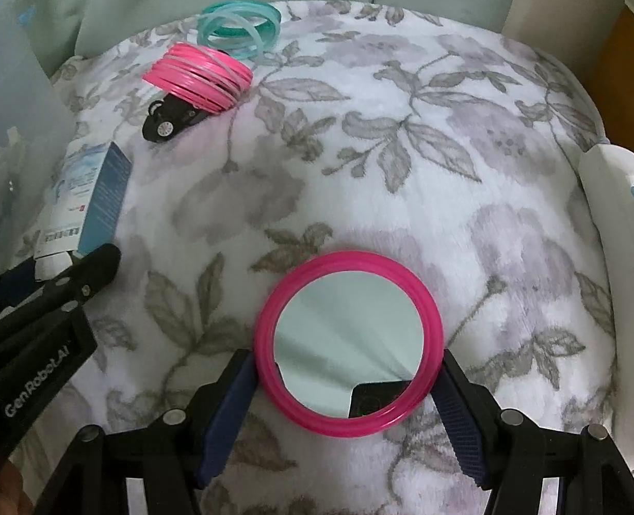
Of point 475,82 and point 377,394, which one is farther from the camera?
point 475,82

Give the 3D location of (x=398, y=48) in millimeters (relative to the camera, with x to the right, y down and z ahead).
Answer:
(60, -164, 202)

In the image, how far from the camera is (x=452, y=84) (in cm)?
17.9

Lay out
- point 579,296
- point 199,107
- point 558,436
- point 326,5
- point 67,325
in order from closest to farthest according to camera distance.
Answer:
point 558,436 < point 67,325 < point 579,296 < point 199,107 < point 326,5

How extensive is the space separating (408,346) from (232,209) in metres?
0.102

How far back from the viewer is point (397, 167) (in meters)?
0.152

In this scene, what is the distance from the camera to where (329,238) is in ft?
0.458

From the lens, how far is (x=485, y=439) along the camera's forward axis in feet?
0.201

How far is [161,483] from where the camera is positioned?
0.050 m

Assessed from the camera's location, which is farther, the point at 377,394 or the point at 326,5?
the point at 326,5

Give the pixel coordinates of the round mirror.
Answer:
[349,345]

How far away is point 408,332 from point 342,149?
3.90 inches

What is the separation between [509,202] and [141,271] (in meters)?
0.191

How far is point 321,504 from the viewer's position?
9.5 cm

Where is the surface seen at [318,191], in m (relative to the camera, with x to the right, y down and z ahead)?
(0.001, -0.032, 0.150)

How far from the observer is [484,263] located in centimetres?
12.8

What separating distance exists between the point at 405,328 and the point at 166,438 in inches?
3.55

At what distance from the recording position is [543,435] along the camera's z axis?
2.21 inches
